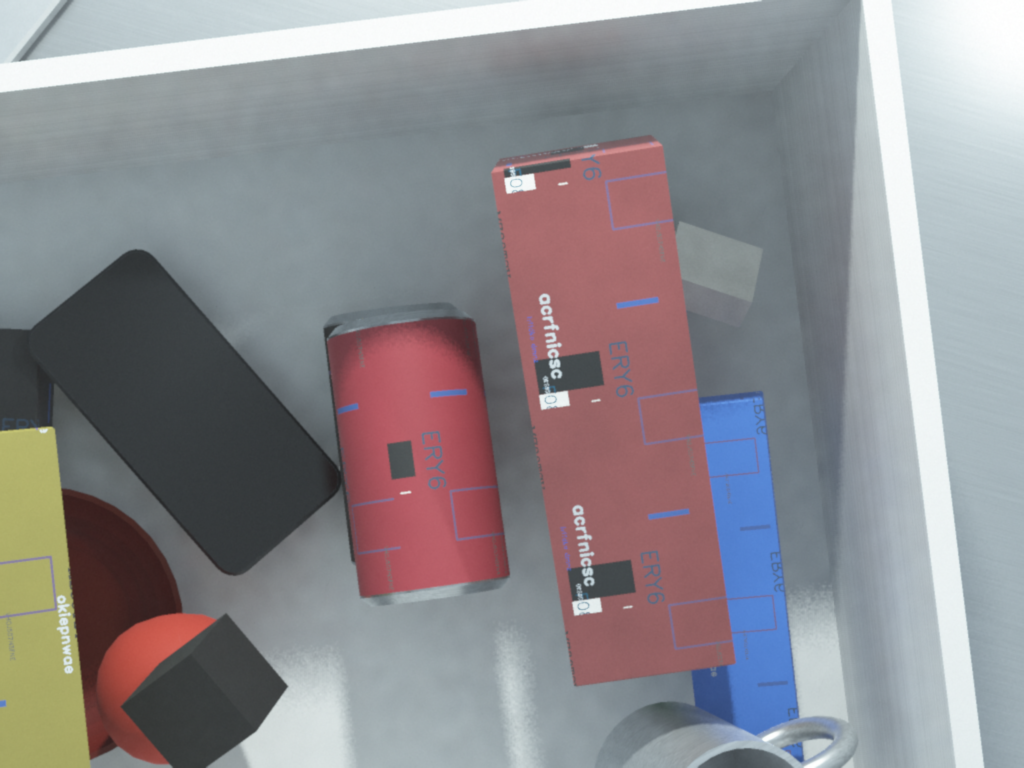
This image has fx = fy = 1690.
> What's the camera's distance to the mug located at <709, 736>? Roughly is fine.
27 inches.
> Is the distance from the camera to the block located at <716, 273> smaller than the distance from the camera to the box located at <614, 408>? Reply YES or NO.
NO.
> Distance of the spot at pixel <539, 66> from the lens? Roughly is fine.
28 inches.
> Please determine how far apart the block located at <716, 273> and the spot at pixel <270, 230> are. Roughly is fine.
9 inches.
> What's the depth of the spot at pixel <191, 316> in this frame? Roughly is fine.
32 inches.
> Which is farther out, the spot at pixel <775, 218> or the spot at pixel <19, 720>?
The spot at pixel <775, 218>.
